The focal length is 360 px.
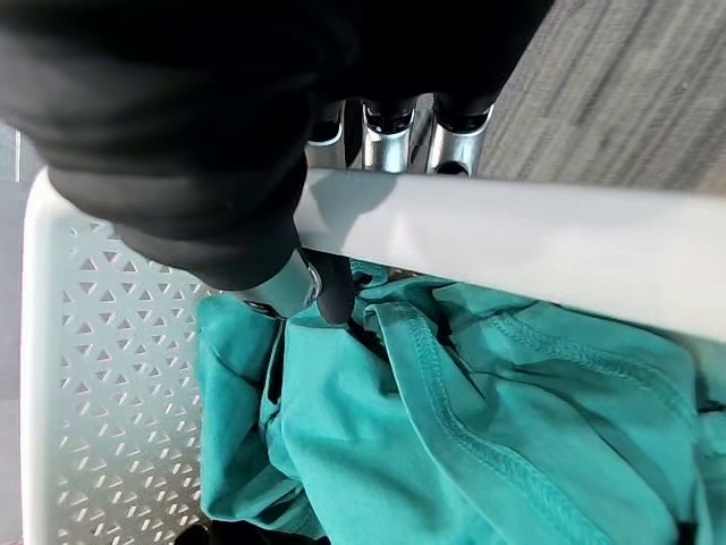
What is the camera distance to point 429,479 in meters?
0.131

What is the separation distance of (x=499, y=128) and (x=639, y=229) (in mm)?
854

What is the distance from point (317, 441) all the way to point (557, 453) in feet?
0.286

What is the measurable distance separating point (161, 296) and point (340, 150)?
110 millimetres

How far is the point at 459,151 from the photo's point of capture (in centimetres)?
12.2

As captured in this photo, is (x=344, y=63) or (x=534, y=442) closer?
(x=344, y=63)

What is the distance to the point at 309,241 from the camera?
106 mm

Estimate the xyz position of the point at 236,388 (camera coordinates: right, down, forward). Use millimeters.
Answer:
(-52, 46, 169)

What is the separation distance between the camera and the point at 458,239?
9.0 cm

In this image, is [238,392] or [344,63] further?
[238,392]

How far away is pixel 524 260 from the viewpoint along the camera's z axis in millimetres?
86

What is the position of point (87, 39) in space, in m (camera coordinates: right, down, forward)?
(-0.035, -0.034, 0.048)

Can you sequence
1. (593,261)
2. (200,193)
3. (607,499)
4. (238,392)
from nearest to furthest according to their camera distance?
(200,193) < (593,261) < (607,499) < (238,392)

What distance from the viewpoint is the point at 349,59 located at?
6.4 centimetres

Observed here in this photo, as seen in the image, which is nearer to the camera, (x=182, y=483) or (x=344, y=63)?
(x=344, y=63)

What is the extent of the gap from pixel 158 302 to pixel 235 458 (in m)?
0.083

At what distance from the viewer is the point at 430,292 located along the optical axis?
0.150m

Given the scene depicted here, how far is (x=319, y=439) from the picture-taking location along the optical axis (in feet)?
0.482

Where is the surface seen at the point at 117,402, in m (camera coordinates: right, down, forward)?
(-0.108, 0.053, 0.170)

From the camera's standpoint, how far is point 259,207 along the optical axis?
60 mm

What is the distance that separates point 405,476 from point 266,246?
10.7cm

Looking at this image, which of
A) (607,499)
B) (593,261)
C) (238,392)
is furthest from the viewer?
(238,392)

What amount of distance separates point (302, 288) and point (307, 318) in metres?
0.063
